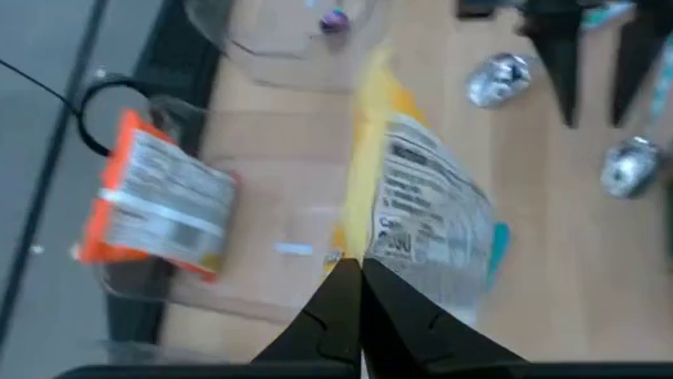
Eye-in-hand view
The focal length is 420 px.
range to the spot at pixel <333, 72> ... 44.6 cm
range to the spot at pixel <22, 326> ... 132.4 cm
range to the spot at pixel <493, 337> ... 34.5 cm
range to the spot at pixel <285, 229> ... 40.5 cm
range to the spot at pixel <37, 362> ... 127.6 cm
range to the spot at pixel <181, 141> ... 44.4 cm
